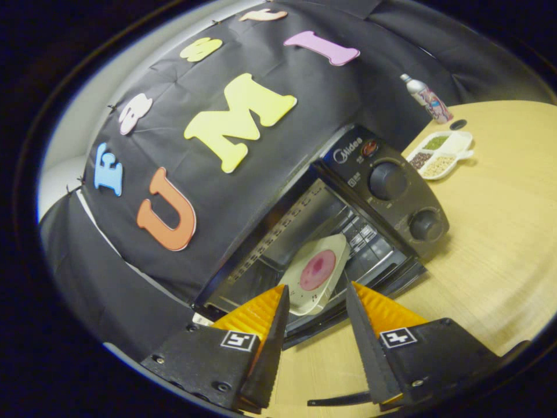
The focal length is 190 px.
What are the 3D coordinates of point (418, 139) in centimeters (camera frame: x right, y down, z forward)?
(42.5, -25.9, 42.7)

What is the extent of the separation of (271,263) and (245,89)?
2.200 ft

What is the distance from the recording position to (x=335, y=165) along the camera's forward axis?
0.481 feet

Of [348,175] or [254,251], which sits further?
[254,251]

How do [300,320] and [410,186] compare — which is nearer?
[410,186]

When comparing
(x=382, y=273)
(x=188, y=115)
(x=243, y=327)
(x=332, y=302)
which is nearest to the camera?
(x=243, y=327)

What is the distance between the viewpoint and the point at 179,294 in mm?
767

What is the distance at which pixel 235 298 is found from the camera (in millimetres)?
279

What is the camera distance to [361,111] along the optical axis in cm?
51.9

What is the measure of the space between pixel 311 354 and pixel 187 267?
0.685 metres

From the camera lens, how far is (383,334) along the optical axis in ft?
0.185

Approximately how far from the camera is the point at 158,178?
654mm

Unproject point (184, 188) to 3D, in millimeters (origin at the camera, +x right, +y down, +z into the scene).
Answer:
(-367, -87, 660)

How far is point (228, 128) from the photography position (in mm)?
602

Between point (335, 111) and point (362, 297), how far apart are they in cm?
63.0

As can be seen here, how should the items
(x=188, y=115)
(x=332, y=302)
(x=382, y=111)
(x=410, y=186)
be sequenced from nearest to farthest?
(x=410, y=186) → (x=332, y=302) → (x=382, y=111) → (x=188, y=115)

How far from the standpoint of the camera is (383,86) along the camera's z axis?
0.476 metres

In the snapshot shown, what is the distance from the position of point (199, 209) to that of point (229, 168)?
0.210 m

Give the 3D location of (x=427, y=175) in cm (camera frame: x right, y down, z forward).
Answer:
(27.7, -7.6, 26.6)

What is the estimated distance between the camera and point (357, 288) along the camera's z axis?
0.117 metres

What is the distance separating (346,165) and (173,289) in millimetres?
998

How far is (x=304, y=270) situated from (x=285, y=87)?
0.652 m
